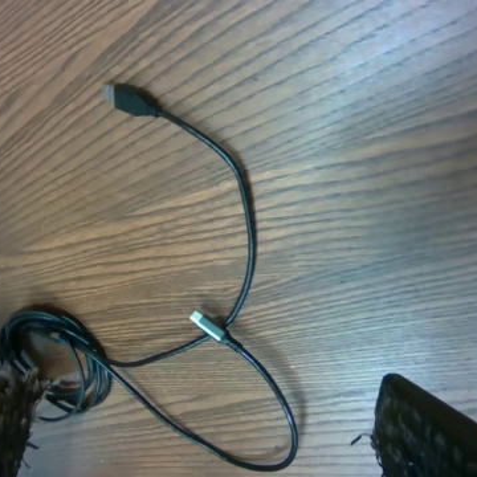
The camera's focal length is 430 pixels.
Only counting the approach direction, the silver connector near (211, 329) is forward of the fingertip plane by 19.2 centimetres.
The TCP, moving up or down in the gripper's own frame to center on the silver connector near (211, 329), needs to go 12.5 centimetres down.
